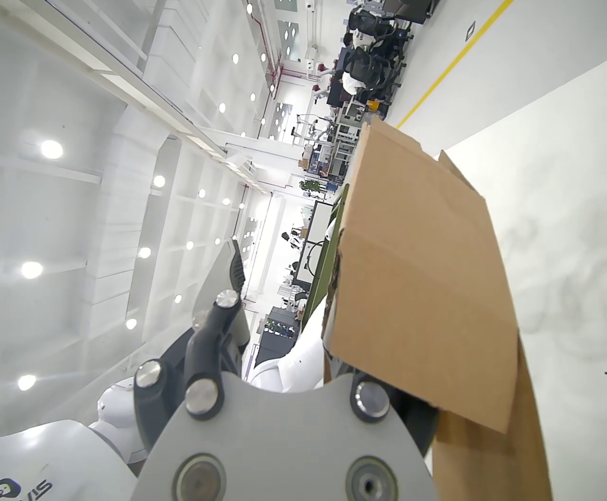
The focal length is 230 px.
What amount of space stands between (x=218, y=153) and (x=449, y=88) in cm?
485.8

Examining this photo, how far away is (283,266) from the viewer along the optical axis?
6.634 meters

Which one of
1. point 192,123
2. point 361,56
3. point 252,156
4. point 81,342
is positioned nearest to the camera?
point 361,56

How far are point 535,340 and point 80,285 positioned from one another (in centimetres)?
497.4

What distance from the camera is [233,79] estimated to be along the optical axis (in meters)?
5.397

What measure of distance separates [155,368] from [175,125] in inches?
204.45

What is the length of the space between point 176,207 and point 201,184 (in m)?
0.959

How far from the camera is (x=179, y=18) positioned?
3.654 metres

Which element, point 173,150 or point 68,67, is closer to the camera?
point 68,67

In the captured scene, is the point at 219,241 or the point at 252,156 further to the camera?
the point at 219,241

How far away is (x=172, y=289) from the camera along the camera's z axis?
16.796 ft

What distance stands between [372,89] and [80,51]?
376.4 cm

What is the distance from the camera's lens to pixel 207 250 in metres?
6.221

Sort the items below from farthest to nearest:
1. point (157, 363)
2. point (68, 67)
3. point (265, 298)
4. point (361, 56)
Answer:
1. point (265, 298)
2. point (68, 67)
3. point (361, 56)
4. point (157, 363)

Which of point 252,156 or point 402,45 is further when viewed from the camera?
point 252,156

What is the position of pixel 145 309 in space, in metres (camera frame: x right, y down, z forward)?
(-2.988, 1.374, 4.364)

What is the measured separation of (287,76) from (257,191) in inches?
132.25

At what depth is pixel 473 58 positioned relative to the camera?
116.6 cm

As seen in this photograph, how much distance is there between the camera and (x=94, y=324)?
11.548 feet

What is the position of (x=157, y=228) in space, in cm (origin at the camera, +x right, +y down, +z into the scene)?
(-286.5, -23.2, 458.9)

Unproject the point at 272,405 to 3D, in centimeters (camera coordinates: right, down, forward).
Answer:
(-0.6, 4.3, 5.7)

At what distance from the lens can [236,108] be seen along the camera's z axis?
19.376ft

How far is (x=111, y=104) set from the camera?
352.6 cm
